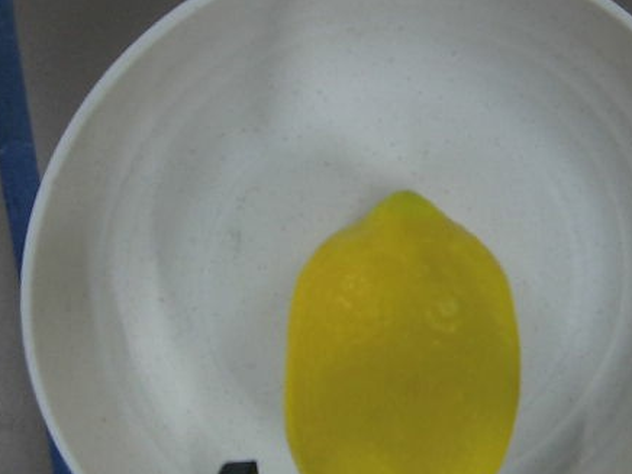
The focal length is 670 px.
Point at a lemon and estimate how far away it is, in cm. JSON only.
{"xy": [402, 368], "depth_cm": 14.8}
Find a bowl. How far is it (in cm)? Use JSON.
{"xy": [341, 74], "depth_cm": 18.5}
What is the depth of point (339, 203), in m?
0.196
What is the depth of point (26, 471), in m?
0.210
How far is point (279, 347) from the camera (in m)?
0.205
